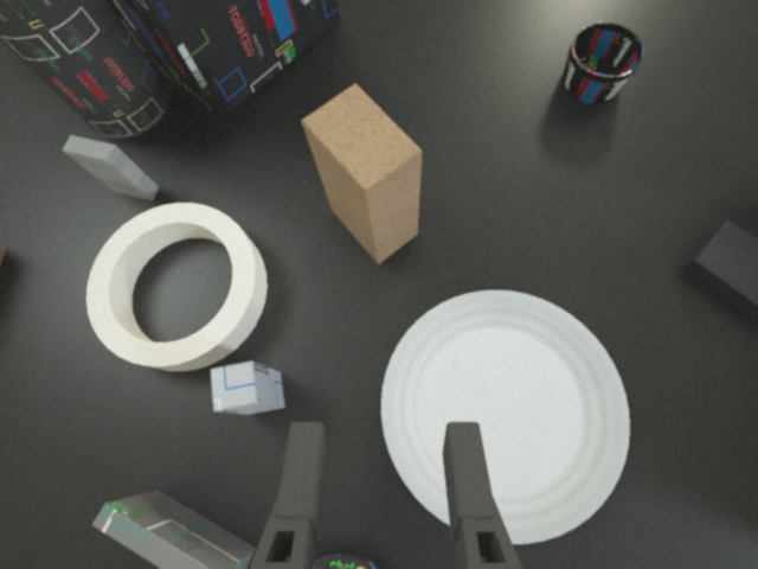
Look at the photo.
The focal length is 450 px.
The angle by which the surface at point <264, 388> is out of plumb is 0 deg.
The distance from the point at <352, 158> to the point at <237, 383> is 12.1 cm.
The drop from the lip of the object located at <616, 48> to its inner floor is 2.6 cm.
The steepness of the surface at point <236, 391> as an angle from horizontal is 0 deg.
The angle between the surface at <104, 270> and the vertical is 89 deg.
